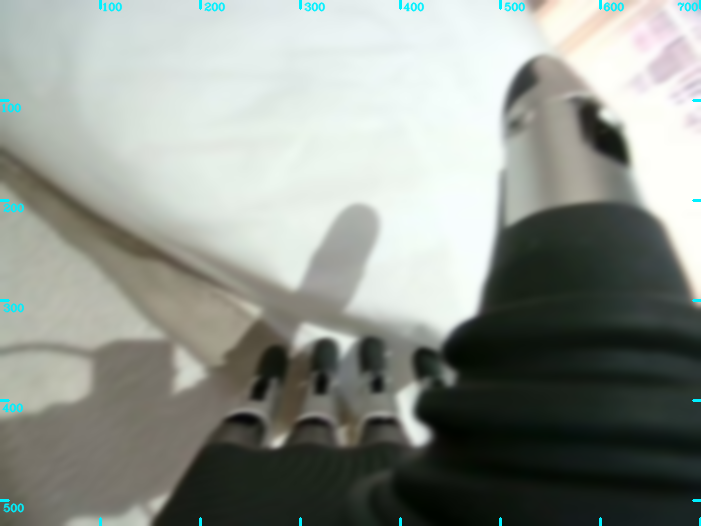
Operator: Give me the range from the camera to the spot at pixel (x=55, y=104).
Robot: The photo places the spot at pixel (x=55, y=104) at a depth of 0.134 meters.
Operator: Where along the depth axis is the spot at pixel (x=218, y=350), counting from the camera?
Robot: The depth at the spot at pixel (x=218, y=350) is 0.155 meters.
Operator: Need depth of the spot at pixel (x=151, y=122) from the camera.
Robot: The spot at pixel (x=151, y=122) appears at a camera distance of 0.141 meters.
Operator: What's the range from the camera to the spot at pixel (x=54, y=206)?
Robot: By my estimate, the spot at pixel (x=54, y=206) is 0.152 meters from the camera.
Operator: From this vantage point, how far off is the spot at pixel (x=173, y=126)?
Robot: The depth at the spot at pixel (x=173, y=126) is 0.143 meters.
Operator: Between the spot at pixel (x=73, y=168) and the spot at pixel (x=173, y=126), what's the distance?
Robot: The distance separating the spot at pixel (x=73, y=168) and the spot at pixel (x=173, y=126) is roughly 0.043 meters.
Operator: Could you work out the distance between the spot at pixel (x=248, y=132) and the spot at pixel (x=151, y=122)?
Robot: Taking depth into account, the spot at pixel (x=248, y=132) and the spot at pixel (x=151, y=122) are 0.038 meters apart.
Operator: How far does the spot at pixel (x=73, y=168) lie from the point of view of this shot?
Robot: The spot at pixel (x=73, y=168) has a depth from the camera of 0.139 meters.
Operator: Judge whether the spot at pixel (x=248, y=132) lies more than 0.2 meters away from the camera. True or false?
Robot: false
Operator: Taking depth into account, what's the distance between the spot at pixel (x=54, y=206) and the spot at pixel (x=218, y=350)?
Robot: Measured point to point, the spot at pixel (x=54, y=206) and the spot at pixel (x=218, y=350) are 0.097 meters apart.
